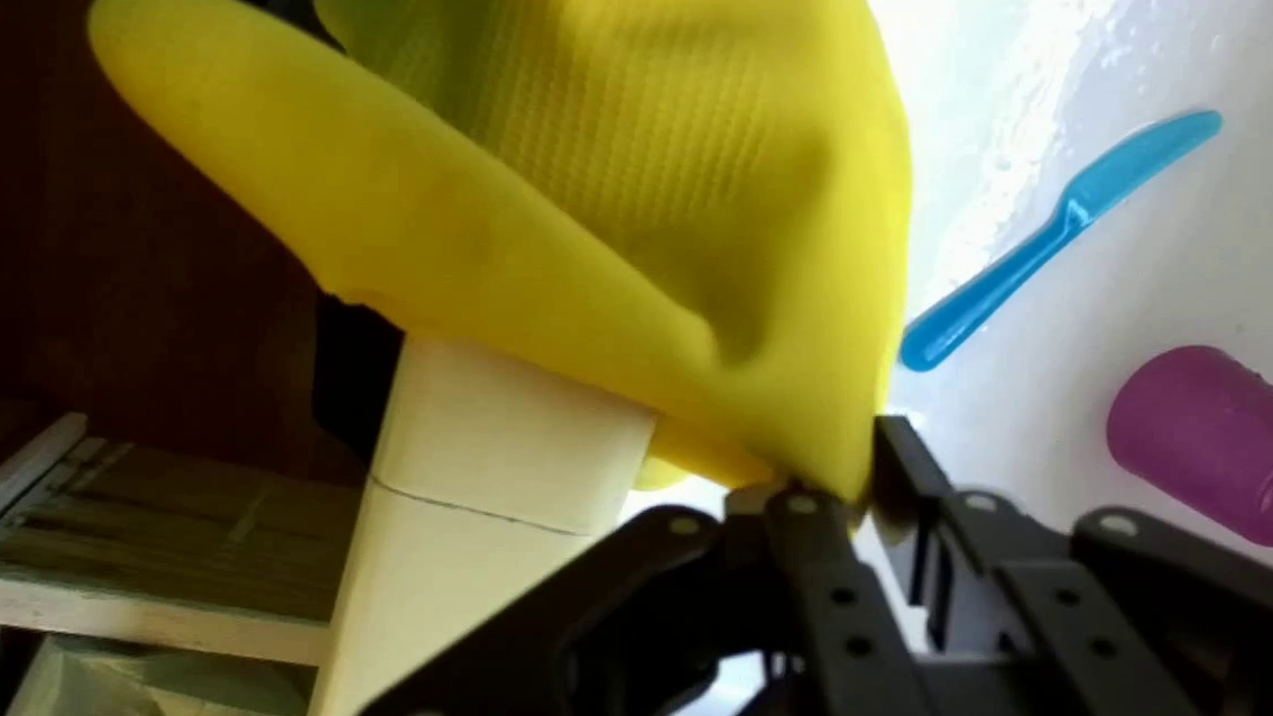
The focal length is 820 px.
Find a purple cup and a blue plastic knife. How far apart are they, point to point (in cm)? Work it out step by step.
Purple cup: pixel (1210, 434), depth ~ 37.1 cm
Blue plastic knife: pixel (1171, 137), depth ~ 36.3 cm
Difference in the image plane ~ 13.4 cm
Depth difference = 37.1 - 36.3 = 0.8 cm
Straight-line distance = sqrt(difference in the image plane**2 + depth difference**2) = sqrt(13.4**2 + 0.8**2) = 13.4 cm
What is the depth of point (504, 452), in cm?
17.4
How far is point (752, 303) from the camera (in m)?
0.150
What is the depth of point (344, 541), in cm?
37.0
